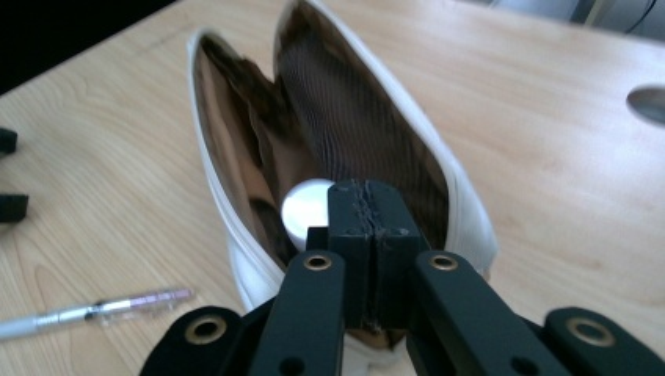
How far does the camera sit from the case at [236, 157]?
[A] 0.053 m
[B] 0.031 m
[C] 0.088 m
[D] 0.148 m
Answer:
[D] 0.148 m
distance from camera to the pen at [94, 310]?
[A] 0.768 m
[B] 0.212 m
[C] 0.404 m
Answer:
[B] 0.212 m
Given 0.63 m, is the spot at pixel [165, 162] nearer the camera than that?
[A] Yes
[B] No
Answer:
[A] Yes
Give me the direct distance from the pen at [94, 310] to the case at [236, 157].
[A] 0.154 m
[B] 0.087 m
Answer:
[A] 0.154 m
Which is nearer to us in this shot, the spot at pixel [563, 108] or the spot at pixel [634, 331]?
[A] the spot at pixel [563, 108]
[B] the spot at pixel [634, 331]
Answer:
[B] the spot at pixel [634, 331]
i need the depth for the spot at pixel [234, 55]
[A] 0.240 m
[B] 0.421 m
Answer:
[A] 0.240 m
